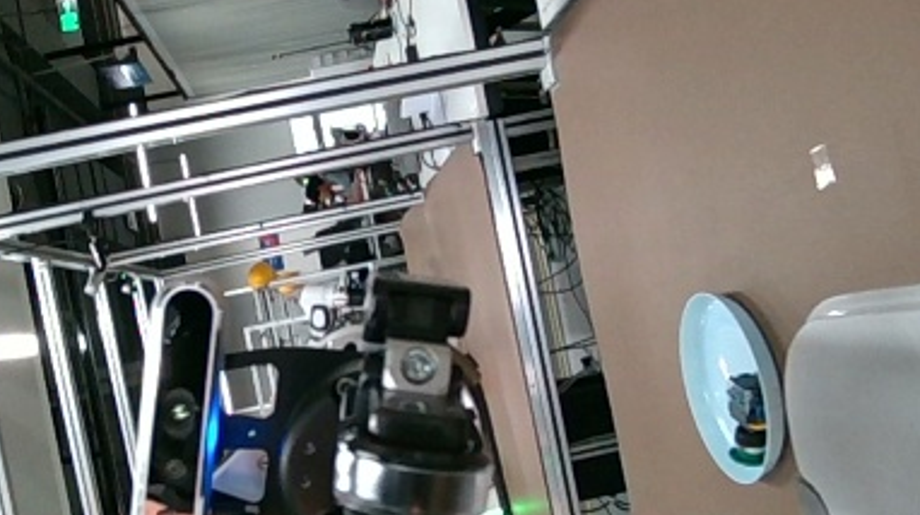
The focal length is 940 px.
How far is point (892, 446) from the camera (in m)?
0.370
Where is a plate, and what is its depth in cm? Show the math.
Location: (726, 347)
Edges: (714, 295), (752, 482)
Apparent span = sqrt((752 - 714)**2 + (482 - 295)**2) = 191 px
Real span ~ 17.5 cm
Distance = focal length * real span / apparent span = 940 * 17.5 / 191 = 86.1 cm
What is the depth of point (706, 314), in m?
0.889
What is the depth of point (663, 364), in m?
1.094
